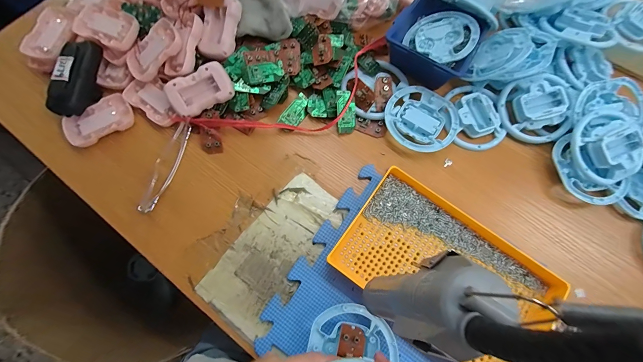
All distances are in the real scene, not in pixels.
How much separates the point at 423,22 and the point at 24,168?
152.6 cm

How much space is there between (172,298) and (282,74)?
100.2 cm

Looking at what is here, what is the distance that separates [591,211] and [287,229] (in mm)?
430

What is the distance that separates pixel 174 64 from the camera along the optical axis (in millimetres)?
409

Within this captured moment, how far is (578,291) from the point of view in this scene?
1.206 feet

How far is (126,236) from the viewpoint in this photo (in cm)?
37.1

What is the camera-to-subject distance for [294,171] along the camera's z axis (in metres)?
0.40

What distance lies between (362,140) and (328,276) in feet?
0.65

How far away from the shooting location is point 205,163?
0.40 meters

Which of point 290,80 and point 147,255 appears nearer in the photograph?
point 147,255

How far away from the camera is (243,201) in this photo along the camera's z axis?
388 millimetres

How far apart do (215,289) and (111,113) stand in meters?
0.29

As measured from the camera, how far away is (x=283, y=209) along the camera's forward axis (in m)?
0.39

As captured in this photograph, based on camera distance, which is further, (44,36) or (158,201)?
(44,36)

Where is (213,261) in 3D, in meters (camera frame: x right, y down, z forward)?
(-0.138, 0.103, 0.362)

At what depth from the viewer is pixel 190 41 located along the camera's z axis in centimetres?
39.7

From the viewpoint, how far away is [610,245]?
393 millimetres

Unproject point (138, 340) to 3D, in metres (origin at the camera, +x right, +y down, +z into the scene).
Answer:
(-0.645, 0.561, 0.997)

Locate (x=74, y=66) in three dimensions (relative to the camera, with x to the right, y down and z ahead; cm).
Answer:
(-33.8, -15.7, 38.7)

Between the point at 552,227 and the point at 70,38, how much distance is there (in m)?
0.75

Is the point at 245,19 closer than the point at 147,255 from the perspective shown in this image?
No
